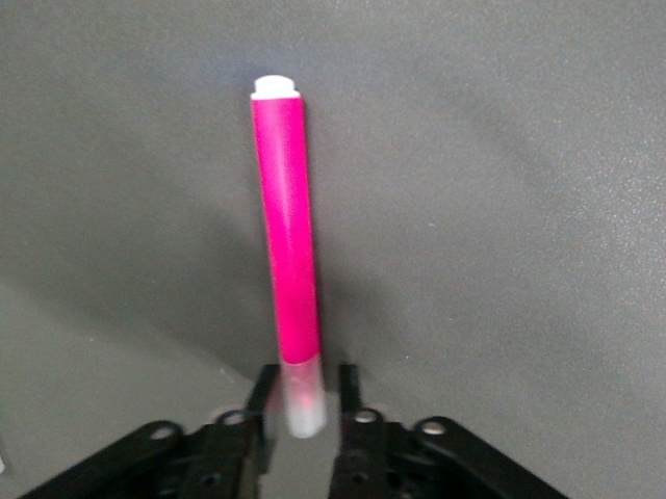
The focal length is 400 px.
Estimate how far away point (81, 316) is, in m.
0.173
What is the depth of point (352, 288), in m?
0.151
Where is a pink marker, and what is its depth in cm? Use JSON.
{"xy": [278, 120], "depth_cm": 11.8}
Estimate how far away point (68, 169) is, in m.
0.150
